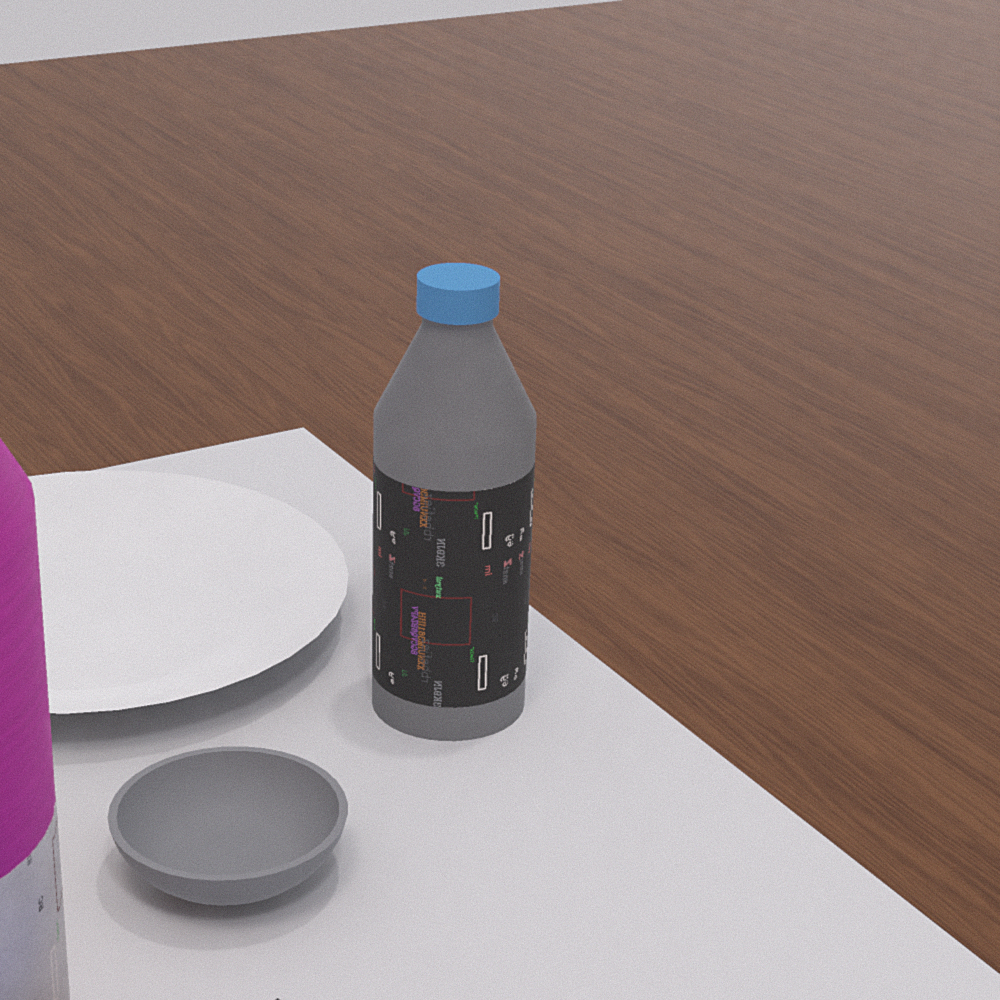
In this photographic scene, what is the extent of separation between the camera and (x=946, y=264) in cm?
396.1

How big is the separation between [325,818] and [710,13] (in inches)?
211.66

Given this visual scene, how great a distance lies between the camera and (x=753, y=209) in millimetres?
4234

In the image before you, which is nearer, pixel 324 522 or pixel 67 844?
pixel 67 844

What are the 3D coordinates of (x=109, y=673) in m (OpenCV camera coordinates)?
(-0.156, 0.069, 0.839)

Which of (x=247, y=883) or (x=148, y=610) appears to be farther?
(x=148, y=610)

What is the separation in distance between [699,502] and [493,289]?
2244 mm

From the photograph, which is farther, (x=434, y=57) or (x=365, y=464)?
(x=434, y=57)

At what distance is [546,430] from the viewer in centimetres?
319.2

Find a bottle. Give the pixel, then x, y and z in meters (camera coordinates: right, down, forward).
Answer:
[452,519], at (-0.017, 0.007, 0.768)

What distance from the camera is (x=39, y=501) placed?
95.2cm

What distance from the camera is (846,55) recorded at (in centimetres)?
546.2

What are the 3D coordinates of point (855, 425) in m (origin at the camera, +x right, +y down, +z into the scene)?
(0.548, -0.115, 3.247)

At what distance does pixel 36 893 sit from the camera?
18.72 inches

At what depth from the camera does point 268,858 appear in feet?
2.392

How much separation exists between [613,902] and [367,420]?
98.87 inches

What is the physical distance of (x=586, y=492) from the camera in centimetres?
299.7

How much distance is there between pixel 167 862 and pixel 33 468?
235.8cm
